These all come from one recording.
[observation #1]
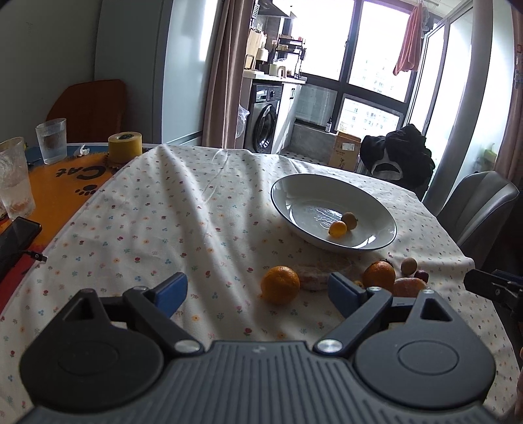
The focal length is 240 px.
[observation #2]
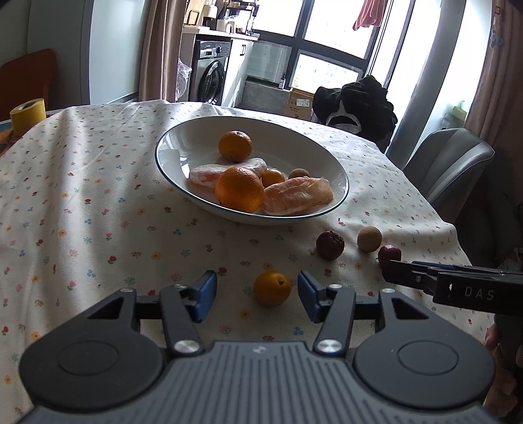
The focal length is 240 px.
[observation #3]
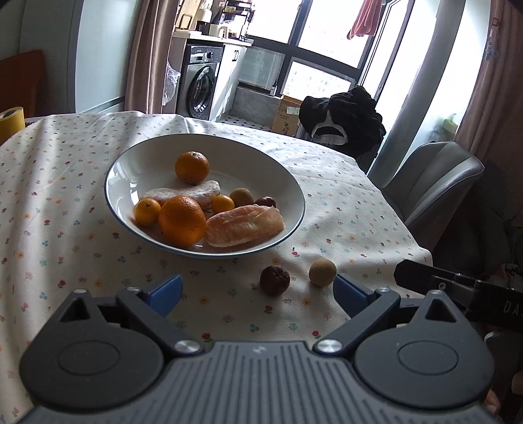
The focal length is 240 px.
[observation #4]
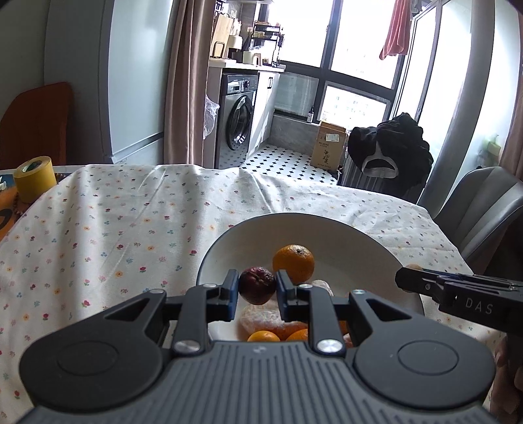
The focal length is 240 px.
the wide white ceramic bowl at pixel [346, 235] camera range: 26 cm
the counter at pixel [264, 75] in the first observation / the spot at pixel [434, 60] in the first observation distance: 162 cm
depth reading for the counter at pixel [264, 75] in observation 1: 152 cm
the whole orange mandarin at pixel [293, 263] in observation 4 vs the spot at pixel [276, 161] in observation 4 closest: the whole orange mandarin at pixel [293, 263] in observation 4
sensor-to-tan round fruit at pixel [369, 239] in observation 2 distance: 22 cm
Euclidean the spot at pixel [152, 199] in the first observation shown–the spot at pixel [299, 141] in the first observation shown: 269 cm
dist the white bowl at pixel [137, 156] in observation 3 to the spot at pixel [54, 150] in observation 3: 17 cm
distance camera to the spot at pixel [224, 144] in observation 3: 31 cm
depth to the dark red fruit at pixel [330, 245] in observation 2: 20 cm
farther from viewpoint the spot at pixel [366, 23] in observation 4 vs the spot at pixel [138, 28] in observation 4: the spot at pixel [366, 23] in observation 4
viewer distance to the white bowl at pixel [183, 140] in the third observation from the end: 26 cm
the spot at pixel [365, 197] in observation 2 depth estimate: 30 cm
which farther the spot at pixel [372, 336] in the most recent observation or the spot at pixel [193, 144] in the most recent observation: the spot at pixel [193, 144] in the most recent observation
